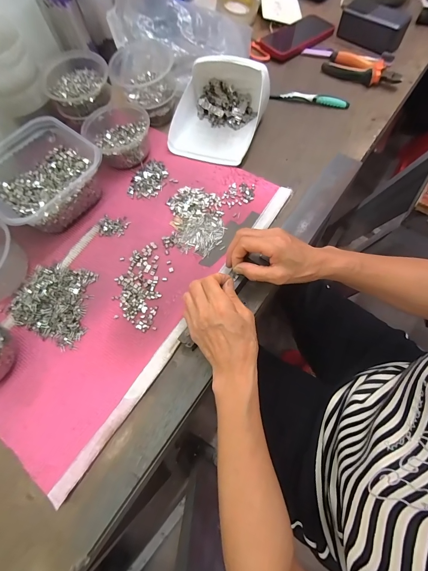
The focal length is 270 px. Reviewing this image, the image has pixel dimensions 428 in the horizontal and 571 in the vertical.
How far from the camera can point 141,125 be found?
48.8 centimetres

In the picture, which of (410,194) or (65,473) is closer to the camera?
(65,473)

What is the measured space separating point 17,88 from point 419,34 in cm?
81.5

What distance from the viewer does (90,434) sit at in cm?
33.4

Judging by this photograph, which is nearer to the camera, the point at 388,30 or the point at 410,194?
the point at 388,30

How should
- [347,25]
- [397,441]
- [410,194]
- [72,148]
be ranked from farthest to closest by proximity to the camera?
[410,194]
[347,25]
[72,148]
[397,441]

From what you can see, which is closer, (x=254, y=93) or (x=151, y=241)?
(x=151, y=241)

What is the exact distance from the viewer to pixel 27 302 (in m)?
0.395

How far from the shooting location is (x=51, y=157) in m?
0.481

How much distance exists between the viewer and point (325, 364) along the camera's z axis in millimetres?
551

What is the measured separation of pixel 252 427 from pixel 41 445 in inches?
10.12

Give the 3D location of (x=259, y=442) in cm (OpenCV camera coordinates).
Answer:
(4.9, 16.5, 28.7)

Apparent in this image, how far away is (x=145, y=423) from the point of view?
344 millimetres

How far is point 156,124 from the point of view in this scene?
21.48 inches

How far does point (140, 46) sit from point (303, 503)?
849 mm

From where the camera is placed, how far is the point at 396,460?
0.238 metres

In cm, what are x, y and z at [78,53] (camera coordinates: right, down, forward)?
(-24.7, -42.3, 49.5)

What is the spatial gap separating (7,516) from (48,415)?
0.369ft

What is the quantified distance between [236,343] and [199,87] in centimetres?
51.1

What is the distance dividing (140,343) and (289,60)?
2.146 feet

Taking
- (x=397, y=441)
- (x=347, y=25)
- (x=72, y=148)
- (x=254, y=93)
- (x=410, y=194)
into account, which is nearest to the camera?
(x=397, y=441)

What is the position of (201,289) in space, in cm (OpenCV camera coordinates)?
(-1.6, 0.4, 33.4)

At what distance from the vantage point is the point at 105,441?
0.333 m
